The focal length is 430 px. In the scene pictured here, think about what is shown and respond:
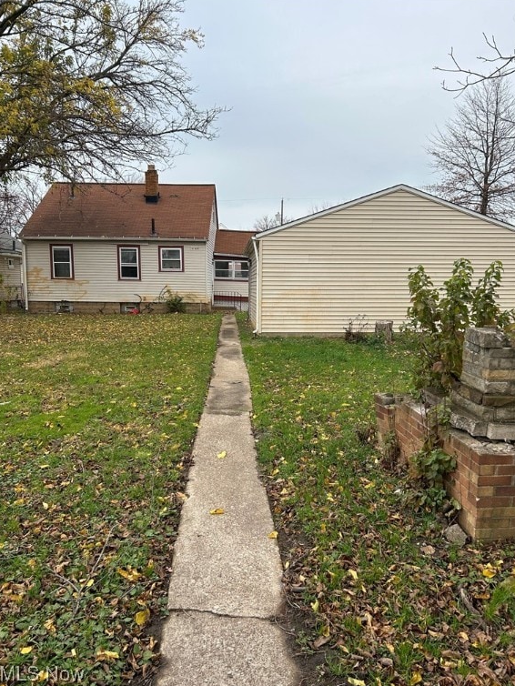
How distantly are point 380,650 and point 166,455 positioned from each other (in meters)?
2.66

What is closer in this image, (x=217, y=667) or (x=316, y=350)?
(x=217, y=667)

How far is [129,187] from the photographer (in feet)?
64.1

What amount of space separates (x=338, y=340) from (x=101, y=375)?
6338 millimetres

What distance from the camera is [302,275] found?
38.5 ft

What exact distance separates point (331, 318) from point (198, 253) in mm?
8815

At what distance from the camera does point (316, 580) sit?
248 cm

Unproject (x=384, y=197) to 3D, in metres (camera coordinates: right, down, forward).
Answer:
(3.35, -3.83, 11.44)

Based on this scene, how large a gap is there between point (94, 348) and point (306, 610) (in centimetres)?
879

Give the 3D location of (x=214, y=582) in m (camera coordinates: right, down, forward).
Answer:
(-0.25, 1.37, 2.48)

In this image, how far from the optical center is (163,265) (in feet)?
61.6

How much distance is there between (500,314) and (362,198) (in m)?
8.99

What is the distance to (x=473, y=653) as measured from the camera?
6.32 ft

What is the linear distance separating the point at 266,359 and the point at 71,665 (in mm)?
7088

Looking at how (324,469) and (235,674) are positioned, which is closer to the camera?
(235,674)

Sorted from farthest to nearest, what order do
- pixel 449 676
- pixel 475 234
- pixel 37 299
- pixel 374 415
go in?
pixel 37 299, pixel 475 234, pixel 374 415, pixel 449 676

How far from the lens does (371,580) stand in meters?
2.41

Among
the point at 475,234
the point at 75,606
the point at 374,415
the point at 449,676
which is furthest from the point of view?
the point at 475,234

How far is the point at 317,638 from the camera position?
2.08 meters

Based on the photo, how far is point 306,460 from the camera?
4051 millimetres

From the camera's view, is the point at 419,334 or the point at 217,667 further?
the point at 419,334

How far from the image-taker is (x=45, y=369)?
25.2 feet

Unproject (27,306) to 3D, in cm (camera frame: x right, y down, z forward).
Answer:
(-995, -160, 1877)
